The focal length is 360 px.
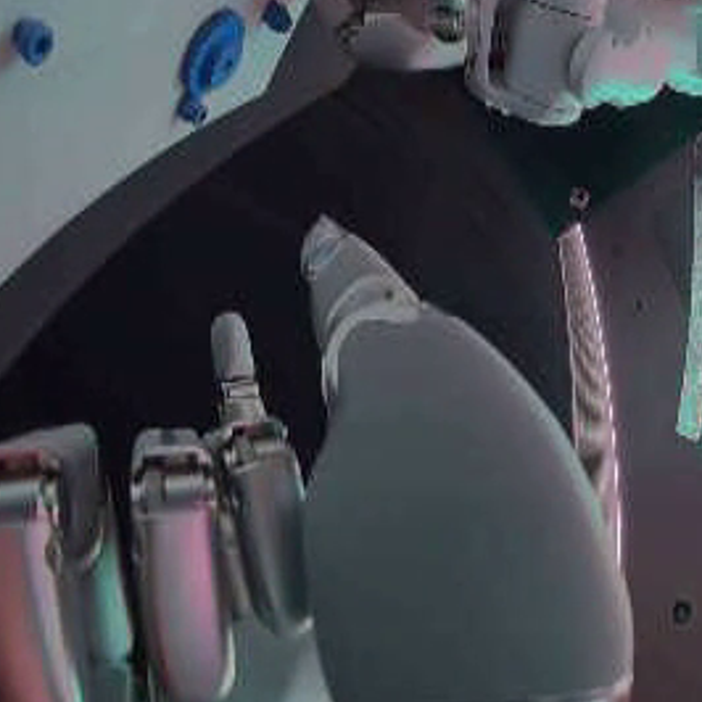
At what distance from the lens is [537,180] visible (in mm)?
2365

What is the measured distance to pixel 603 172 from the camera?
90.29 inches

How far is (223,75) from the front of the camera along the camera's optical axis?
0.806 feet

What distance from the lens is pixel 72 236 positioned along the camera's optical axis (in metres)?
0.232

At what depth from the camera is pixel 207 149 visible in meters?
0.378

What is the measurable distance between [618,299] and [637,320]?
21.0 centimetres

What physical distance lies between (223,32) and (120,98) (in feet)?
0.284

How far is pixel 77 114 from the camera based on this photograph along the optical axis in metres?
0.153

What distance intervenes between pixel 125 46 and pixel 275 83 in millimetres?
306

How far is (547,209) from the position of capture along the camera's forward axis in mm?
2397

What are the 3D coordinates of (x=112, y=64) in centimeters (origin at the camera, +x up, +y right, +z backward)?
(13.6, -13.3, -15.4)

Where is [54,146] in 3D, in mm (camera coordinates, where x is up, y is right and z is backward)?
(99, -165, -149)

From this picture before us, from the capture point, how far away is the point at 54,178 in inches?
6.47

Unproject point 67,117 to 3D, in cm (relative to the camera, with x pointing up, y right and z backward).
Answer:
(11.0, -15.4, -14.6)

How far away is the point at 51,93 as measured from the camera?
0.125 meters
